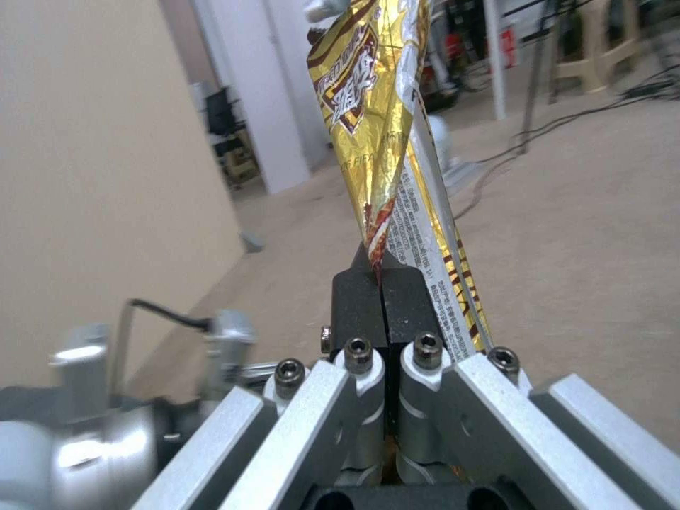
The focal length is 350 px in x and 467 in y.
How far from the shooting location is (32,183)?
3.901 ft

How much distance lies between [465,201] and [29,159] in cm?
169.9

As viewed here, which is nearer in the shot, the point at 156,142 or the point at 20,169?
the point at 20,169

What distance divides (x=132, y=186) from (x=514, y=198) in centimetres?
163.1

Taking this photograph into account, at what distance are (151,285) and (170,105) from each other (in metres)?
0.668

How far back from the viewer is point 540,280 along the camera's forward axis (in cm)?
104.0

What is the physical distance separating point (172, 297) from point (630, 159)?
6.460 feet

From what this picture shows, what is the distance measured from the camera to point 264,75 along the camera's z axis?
2531mm

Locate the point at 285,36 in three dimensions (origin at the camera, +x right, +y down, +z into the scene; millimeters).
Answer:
(-449, -1285, 2674)

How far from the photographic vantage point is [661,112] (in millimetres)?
1463

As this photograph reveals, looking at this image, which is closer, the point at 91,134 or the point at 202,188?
the point at 91,134

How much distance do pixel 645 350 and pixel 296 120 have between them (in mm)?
2349

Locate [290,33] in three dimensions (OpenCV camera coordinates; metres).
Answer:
(-0.420, -1.336, 2.743)

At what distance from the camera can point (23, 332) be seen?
114.3 centimetres

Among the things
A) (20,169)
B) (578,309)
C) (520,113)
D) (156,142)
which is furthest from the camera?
(520,113)

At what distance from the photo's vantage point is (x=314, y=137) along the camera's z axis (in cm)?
289.9

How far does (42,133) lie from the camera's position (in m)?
1.222

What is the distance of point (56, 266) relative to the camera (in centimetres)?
123.1

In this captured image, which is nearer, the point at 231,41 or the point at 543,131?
the point at 543,131

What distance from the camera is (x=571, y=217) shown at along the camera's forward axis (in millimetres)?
1196

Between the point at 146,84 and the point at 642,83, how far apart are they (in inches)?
96.01

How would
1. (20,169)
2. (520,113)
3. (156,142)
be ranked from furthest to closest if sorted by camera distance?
(520,113)
(156,142)
(20,169)

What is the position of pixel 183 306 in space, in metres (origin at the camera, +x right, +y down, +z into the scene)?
(-0.765, 0.185, 1.648)
